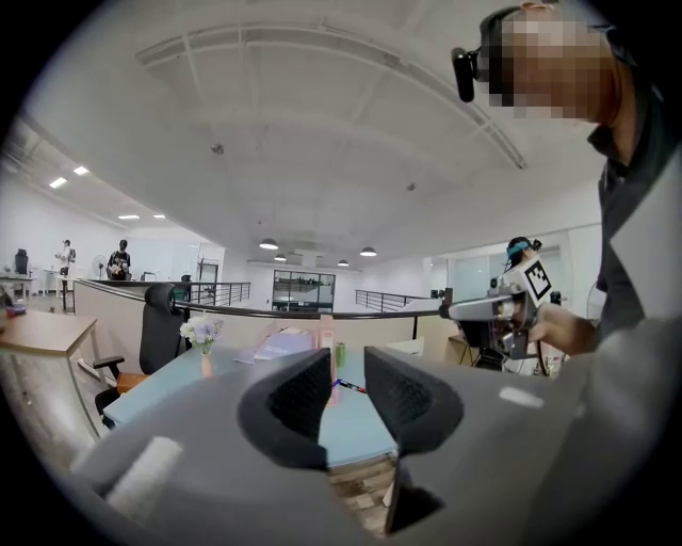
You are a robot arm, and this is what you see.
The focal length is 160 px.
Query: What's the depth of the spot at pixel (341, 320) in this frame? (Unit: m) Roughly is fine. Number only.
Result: 1.13
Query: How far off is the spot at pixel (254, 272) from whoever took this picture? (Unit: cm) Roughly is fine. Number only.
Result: 678
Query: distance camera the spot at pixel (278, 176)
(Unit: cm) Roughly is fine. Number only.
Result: 299
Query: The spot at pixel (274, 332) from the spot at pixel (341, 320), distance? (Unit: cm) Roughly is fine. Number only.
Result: 54
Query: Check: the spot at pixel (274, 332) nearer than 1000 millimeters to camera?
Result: Yes
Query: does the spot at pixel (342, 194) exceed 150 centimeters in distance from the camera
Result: Yes
